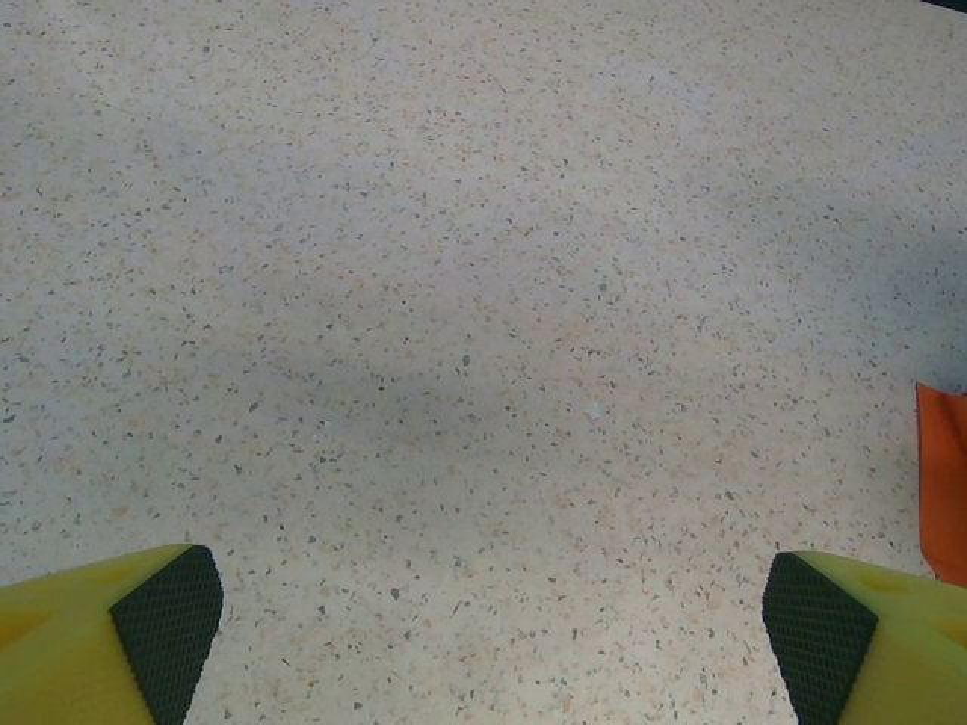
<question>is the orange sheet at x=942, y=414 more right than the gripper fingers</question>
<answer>yep</answer>
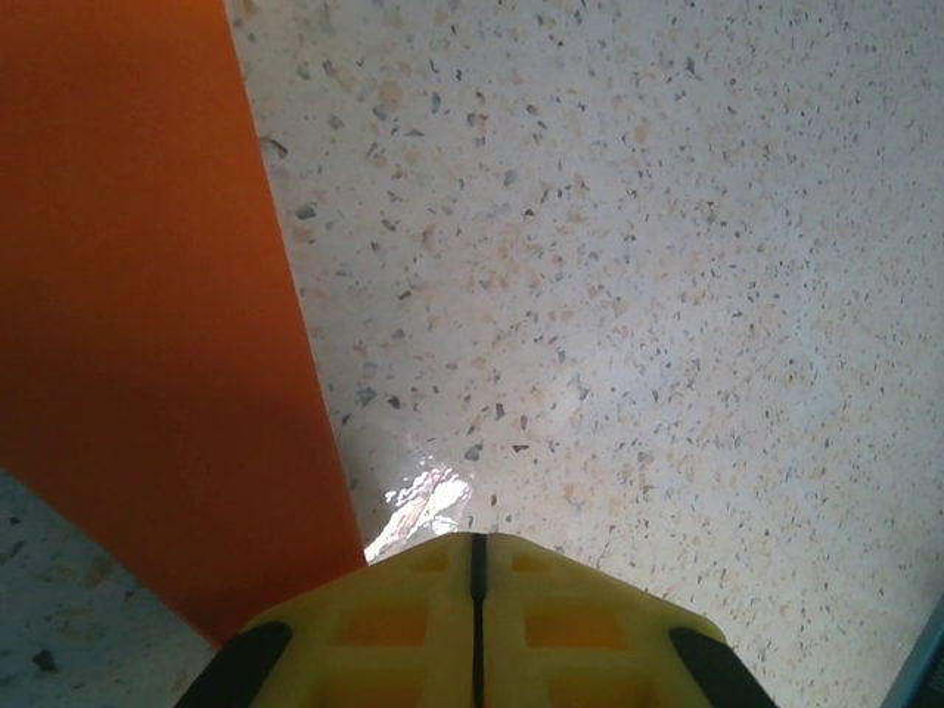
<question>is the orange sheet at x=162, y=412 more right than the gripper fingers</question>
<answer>nope</answer>
